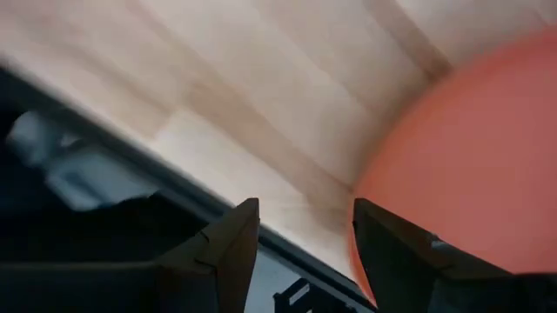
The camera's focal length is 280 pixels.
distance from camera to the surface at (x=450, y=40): 14 centimeters.
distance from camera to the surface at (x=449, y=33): 14 centimeters.
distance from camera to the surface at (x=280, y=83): 15 centimeters.
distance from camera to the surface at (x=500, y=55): 14 centimeters.
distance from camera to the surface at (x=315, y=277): 21 centimeters.
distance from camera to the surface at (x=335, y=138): 16 centimeters.
